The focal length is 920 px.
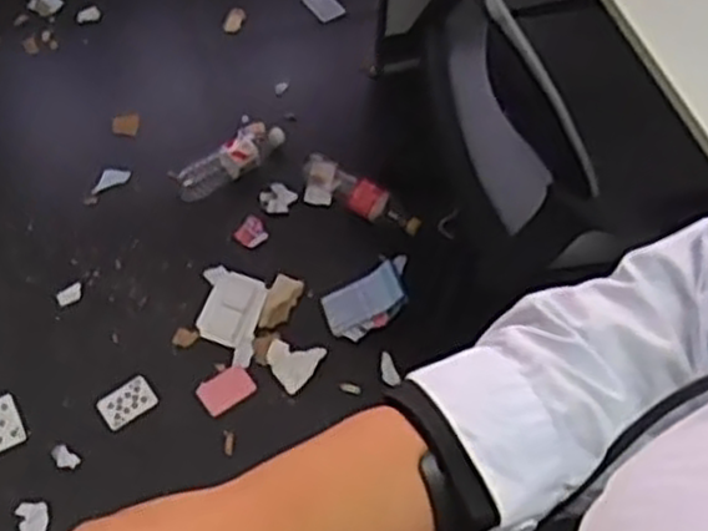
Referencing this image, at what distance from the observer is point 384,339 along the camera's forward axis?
1459 millimetres

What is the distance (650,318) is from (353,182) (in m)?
1.216

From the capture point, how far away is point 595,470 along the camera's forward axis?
0.350 meters

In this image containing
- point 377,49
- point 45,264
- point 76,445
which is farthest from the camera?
point 377,49

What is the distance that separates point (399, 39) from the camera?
167.1 cm

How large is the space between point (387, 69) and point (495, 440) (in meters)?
1.452

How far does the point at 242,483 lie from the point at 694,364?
17.0cm

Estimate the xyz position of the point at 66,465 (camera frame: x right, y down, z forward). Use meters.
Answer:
(-0.423, 0.296, 1.325)

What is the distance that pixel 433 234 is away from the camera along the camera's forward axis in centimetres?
153.6

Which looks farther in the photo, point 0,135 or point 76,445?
point 0,135

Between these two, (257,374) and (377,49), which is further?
(377,49)

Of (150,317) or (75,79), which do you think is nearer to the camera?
(150,317)

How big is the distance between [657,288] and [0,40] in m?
1.637

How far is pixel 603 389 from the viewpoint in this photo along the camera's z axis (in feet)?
1.142

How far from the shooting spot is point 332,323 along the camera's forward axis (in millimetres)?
1459

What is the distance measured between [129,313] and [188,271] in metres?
0.121

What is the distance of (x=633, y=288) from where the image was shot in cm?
37.2

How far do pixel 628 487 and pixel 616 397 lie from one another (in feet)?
0.218

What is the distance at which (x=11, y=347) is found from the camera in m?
1.413

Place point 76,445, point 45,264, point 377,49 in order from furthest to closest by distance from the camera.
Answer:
point 377,49 > point 45,264 > point 76,445

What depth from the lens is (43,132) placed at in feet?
5.314

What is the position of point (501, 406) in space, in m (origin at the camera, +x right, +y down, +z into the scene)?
(0.052, 0.051, 0.344)

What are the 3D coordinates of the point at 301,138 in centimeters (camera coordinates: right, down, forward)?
(-9.5, -22.4, 162.9)
